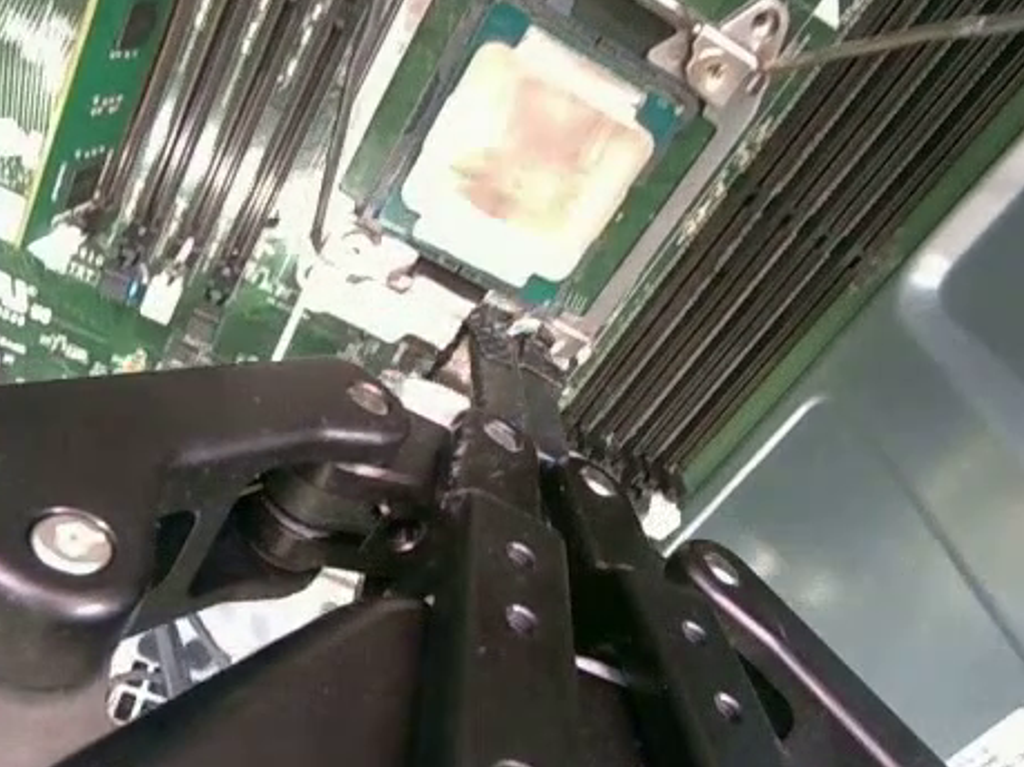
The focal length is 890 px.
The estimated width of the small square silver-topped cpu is 43 mm.
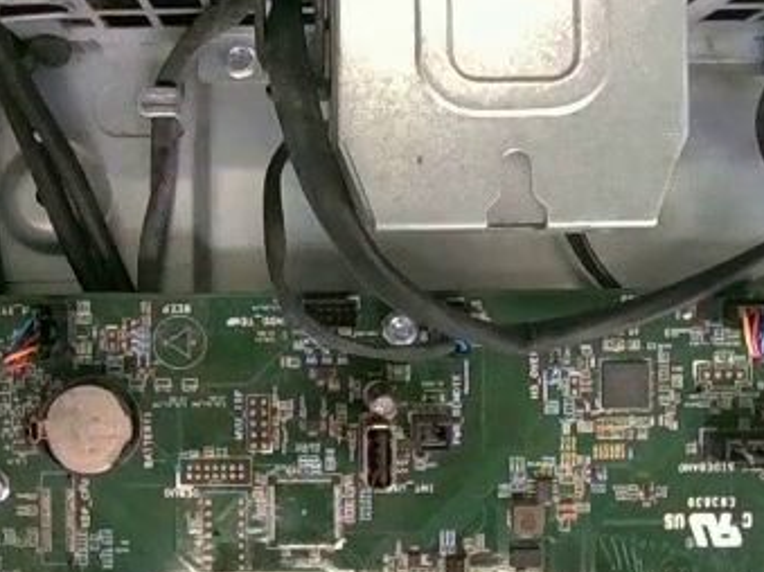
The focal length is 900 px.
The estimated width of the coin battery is 21 mm.
